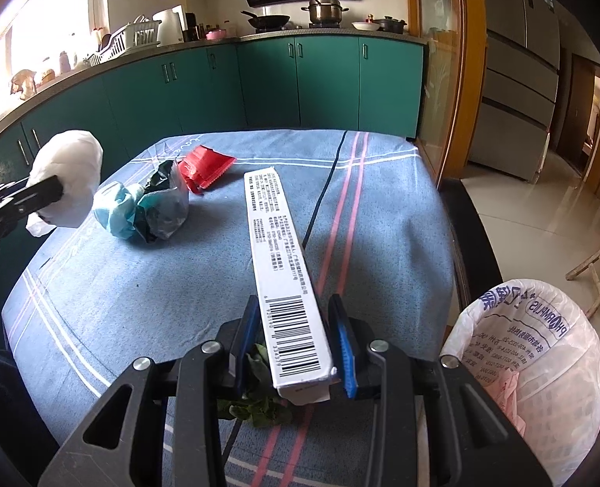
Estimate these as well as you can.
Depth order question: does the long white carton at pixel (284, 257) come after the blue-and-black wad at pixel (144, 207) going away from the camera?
no
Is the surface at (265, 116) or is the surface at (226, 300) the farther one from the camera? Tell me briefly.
The farther one is the surface at (265, 116).
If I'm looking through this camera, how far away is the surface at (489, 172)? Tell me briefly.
About 125.1 cm from the camera.
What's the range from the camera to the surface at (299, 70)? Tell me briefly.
The depth is 131.9 cm.
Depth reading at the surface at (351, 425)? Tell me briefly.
10.0 cm or so.
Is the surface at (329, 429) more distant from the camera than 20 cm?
no
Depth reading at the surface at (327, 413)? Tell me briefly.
Depth: 10.7 cm.
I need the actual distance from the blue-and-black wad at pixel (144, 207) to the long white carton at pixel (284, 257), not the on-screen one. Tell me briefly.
roughly 15.8 cm
